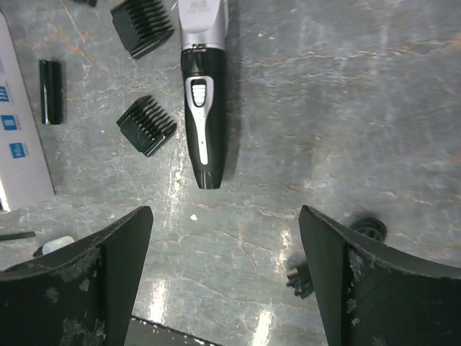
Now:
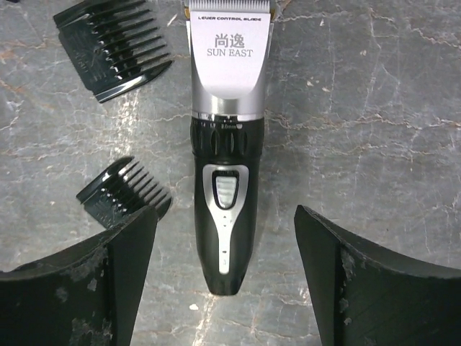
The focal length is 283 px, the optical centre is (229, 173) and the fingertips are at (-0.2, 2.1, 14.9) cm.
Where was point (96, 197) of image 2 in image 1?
[128, 121]
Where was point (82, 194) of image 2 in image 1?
[119, 120]
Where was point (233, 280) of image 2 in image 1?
[212, 173]
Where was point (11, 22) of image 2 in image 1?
[90, 18]
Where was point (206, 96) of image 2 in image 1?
[186, 35]
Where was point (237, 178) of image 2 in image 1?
[205, 85]
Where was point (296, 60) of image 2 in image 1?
[250, 20]
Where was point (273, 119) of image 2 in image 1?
[239, 61]
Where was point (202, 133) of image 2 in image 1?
[184, 58]
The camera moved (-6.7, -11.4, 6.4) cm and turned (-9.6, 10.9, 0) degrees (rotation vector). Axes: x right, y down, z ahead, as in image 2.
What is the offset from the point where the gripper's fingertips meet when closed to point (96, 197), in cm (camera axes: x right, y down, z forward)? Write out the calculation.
Match in image 1: (128, 121)
Lens distortion: small
Without the rotation = (128, 121) rotated by (9.6, -10.9, 0) degrees = (55, 62)
Shift in y = 62 - 197 = -135 px
Pixels from centre = 62 - 173 = -111 px
Depth = (focal length * move down - pixels from centre * move ahead) / shift = (283 * (-11.4) - (-111) * 6.4) / (-135) = (-3226.2 - (-710.4)) / (-135) = -2515.8 / (-135) = 18.6 cm
Right of the camera = (x - centre x) * depth / focal length = (96 - 229) * 18.6 / 283 = -8.7 cm
Down from the camera = (y - centre y) * depth / focal length = (197 - 173) * 18.6 / 283 = 1.6 cm
Offset = (right, down, depth) - fingertips = (-8.7, 1.6, 18.6) - (-0.2, 2.1, 14.9) = (-8.5, -0.5, 3.7) cm
Would closing now pinch that exact spot? no
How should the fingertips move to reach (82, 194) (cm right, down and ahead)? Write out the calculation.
Match in image 1: (119, 120)
Lens distortion: small
Without the rotation = (119, 120) rotated by (9.6, -10.9, 0) degrees = (43, 60)
Shift in y = 60 - 194 = -134 px
Pixels from centre = 60 - 173 = -113 px
Depth = (focal length * move down - pixels from centre * move ahead) / shift = (283 * (-11.4) - (-113) * 6.4) / (-134) = (-3226.2 - (-723.2)) / (-134) = -2503 / (-134) = 18.7 cm
Right of the camera = (x - centre x) * depth / focal length = (82 - 229) * 18.7 / 283 = -9.7 cm
Down from the camera = (y - centre y) * depth / focal length = (194 - 173) * 18.7 / 283 = 1.4 cm
Offset = (right, down, depth) - fingertips = (-9.7, 1.4, 18.7) - (-0.2, 2.1, 14.9) = (-9.5, -0.7, 3.8) cm
Would closing now pinch that exact spot? no
